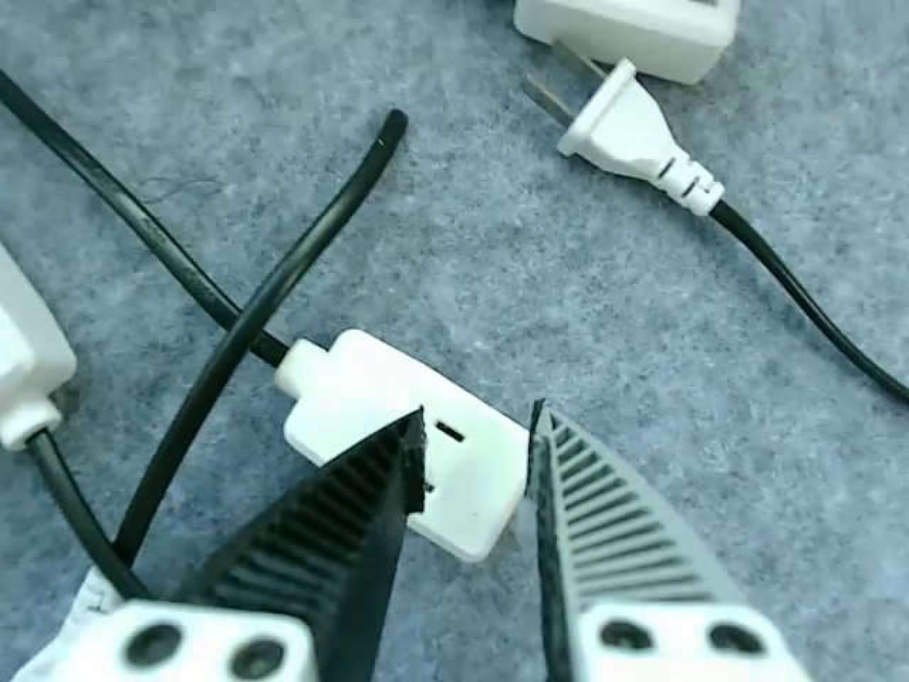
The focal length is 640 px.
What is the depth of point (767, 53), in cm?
17.6
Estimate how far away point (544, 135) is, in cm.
16.3
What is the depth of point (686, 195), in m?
0.160
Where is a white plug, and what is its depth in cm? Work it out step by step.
Position in the image: (351, 390)
Edges: (285, 359), (515, 509)
Size in pixels = √((515 - 285)² + (509 - 359)²) = 275 px
Actual size ≈ 5.9 cm
Distance = focal length · actual size / size in pixels = 640 · 5.9 / 275 = 13.7 cm
